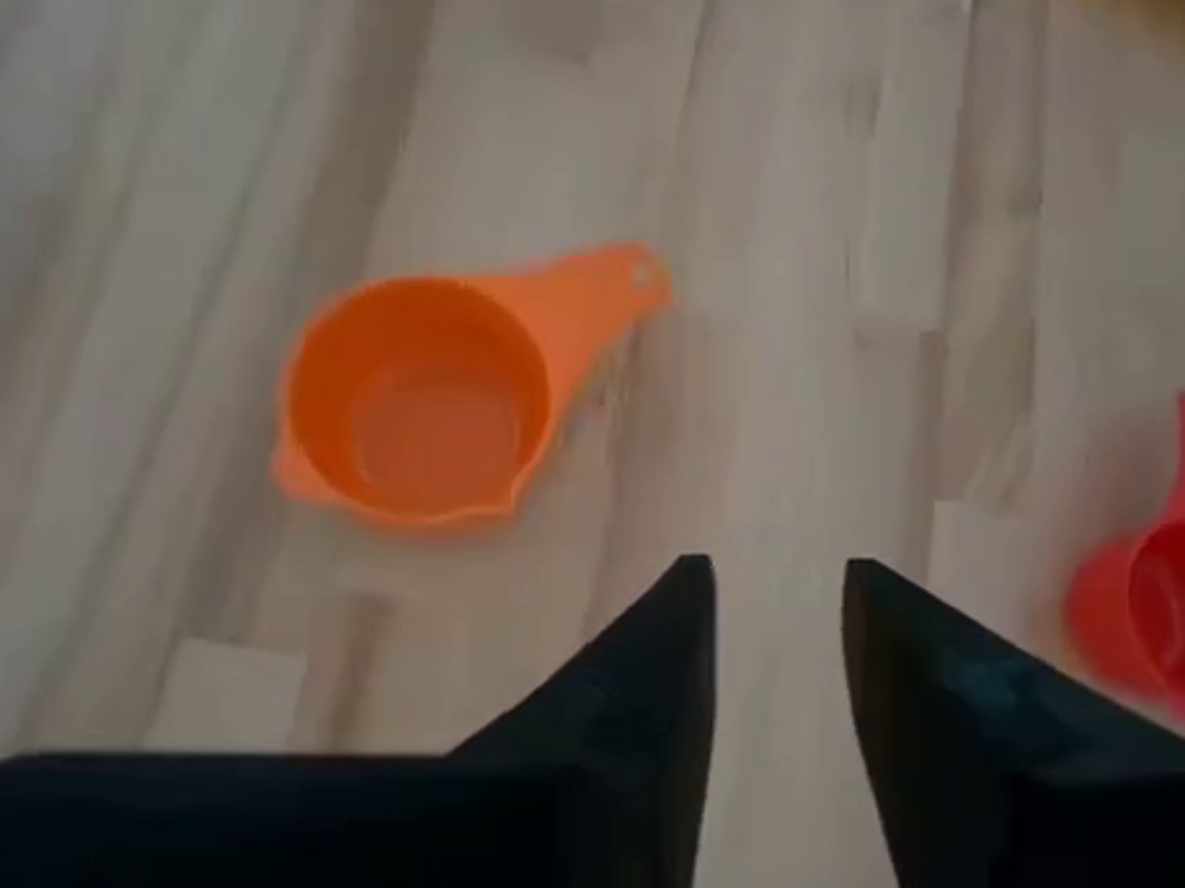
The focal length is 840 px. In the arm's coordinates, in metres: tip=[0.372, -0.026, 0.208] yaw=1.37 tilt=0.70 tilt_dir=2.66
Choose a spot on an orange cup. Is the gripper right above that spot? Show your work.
Orange cup: pixel (440, 365)
Spot straight below the gripper: (614, 693)
Error right in the image: about -0.073 m
Error up in the image: about 0.120 m
Image right, in the arm's axes = (cos(yaw), sin(yaw)) = (cos(1.37), sin(1.37)) = (0.199, 0.980)
Image up, in the arm's axes = (-sin(yaw), cos(yaw)) = (-0.980, 0.199)
Move = error right * image right + error up * image up = -0.073 * (0.199, 0.980) + 0.120 * (-0.980, 0.199) = (-0.132, -0.048) m
Target = tip + move = (0.372, -0.026) + (-0.132, -0.048) = (0.240, -0.074) m
Distance to move = sqrt((-0.132)^2 + (-0.048)^2) = 0.140 m
Lined up (within 0.02 m)? 0.140 >= 0.02, so no
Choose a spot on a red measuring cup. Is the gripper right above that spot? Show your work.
Red measuring cup: pixel (1181, 633)
Spot straight below the gripper: (614, 693)
Error right in the image: about 0.248 m
Error up in the image: about 0.028 m
Image right, in the arm's axes = (cos(yaw), sin(yaw)) = (cos(1.37), sin(1.37)) = (0.199, 0.980)
Image up, in the arm's axes = (-sin(yaw), cos(yaw)) = (-0.980, 0.199)
Move = error right * image right + error up * image up = 0.248 * (0.199, 0.980) + 0.028 * (-0.980, 0.199) = (0.022, 0.249) m
Target = tip + move = (0.372, -0.026) + (0.022, 0.249) = (0.394, 0.223) m
Distance to move = sqrt(0.022^2 + 0.249^2) = 0.250 m
Lined up (within 0.02 m)? 0.250 >= 0.02, so no
